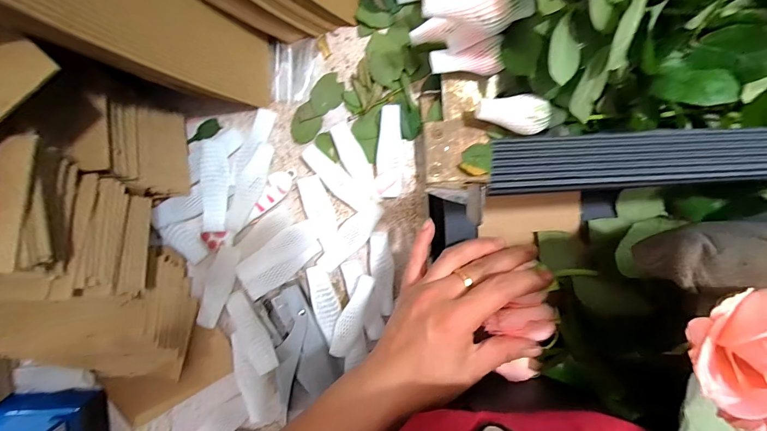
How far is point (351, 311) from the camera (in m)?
0.340
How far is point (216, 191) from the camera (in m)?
0.324
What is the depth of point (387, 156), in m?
0.343
